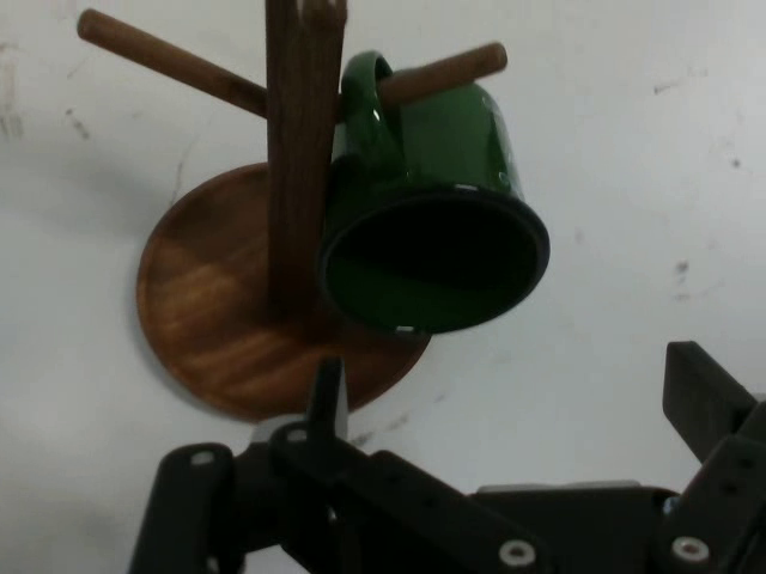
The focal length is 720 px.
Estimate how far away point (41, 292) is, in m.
0.342
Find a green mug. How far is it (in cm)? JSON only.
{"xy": [435, 244], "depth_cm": 32.9}
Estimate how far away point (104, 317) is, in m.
0.341
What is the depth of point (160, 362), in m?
0.334
